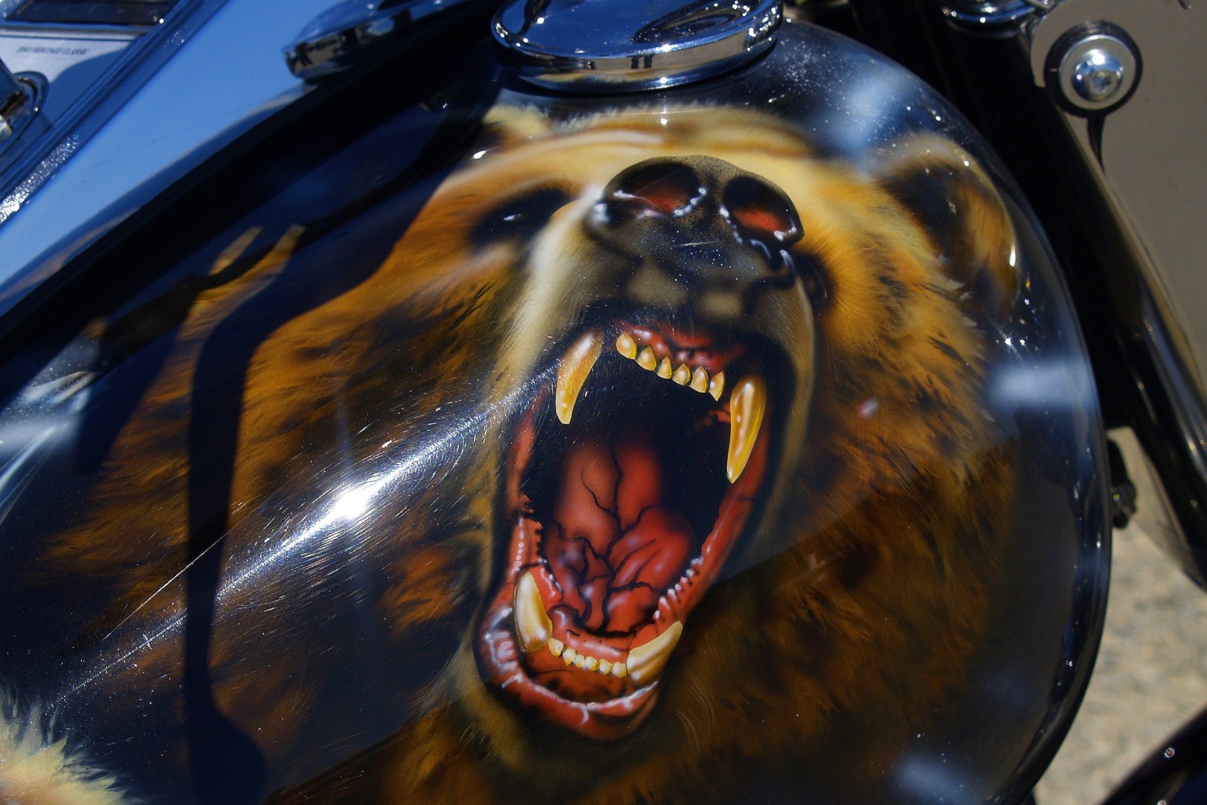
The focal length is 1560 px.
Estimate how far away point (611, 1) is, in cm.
47.0
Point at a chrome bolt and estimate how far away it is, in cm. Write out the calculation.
Pixel: (1097, 70)
Endpoints: (1065, 98), (1130, 42)
Size in the image = √((1130 − 1065)² + (98 − 42)²) = 86 px
True size ≈ 2.7 cm
Distance = focal length × true size ÷ size in the image = 1560 × 2.7 ÷ 86 = 49.0 cm
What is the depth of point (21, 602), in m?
0.376
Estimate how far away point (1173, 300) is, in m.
0.517
